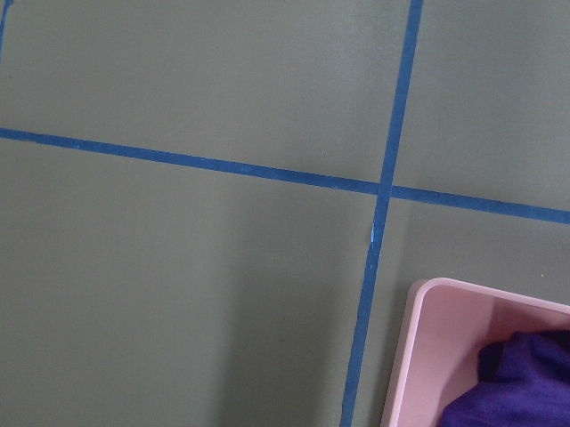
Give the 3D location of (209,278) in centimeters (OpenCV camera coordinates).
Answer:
(-6.7, 5.8, 36.0)

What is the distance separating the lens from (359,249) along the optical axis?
340mm

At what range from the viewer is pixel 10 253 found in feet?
1.295

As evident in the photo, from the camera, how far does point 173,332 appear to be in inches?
14.25

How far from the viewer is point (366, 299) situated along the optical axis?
1.104 feet

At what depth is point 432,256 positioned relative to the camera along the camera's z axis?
33.0cm

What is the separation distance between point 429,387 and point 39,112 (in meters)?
0.430

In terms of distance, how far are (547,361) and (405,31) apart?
0.897ft

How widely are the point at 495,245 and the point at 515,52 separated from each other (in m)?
0.155

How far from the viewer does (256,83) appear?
364 millimetres

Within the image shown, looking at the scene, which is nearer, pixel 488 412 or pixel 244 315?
pixel 488 412

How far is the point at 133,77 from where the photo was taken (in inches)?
15.17

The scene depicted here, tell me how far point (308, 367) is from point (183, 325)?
115mm

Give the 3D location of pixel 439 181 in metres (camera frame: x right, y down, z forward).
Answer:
(0.124, -0.024, 0.332)

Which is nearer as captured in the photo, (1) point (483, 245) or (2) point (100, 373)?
(1) point (483, 245)

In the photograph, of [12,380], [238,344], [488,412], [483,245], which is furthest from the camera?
[12,380]

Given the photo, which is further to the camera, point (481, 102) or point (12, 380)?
point (12, 380)

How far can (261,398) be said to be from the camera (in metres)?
0.346

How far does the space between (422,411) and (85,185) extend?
1.151 ft

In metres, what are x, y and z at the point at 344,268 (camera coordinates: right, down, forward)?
(0.048, 0.046, 0.341)

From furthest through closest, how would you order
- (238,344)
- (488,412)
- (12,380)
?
(12,380)
(238,344)
(488,412)

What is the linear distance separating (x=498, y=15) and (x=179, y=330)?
375 mm

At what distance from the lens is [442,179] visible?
332mm
